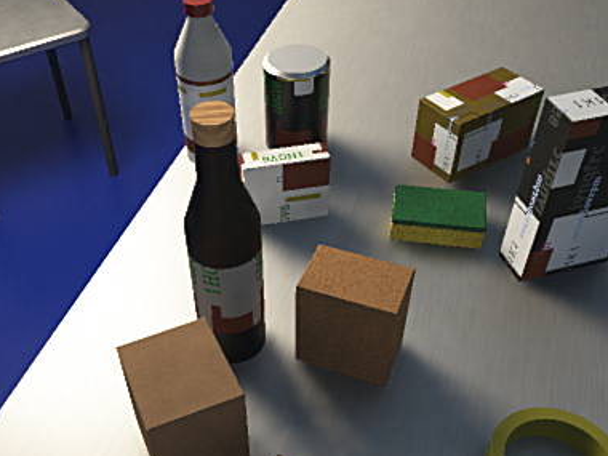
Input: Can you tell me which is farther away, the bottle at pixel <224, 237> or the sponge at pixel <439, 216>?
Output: The sponge.
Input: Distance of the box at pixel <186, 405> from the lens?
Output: 45.5 centimetres.
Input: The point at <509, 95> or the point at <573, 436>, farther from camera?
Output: The point at <509, 95>.
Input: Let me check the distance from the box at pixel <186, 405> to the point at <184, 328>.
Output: 7.0 centimetres.
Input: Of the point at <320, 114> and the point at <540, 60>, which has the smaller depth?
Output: The point at <320, 114>.
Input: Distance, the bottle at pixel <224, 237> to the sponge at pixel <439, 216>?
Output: 28.0 centimetres.
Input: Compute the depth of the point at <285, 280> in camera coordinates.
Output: 68.0 centimetres.
